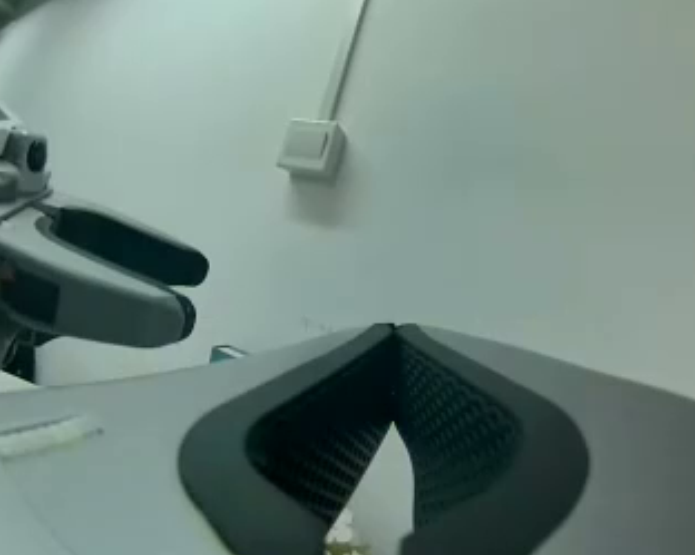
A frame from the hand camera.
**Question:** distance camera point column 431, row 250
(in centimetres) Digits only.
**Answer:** 46.2

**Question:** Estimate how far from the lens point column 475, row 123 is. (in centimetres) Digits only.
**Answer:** 44.2

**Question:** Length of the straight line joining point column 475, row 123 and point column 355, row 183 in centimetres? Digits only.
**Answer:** 21.0

